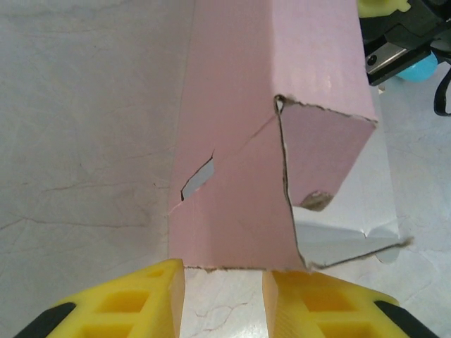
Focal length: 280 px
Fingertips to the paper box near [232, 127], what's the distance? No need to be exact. About 5 cm straight-line.
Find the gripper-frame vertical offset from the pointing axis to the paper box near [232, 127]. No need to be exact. Shift 5 cm up.
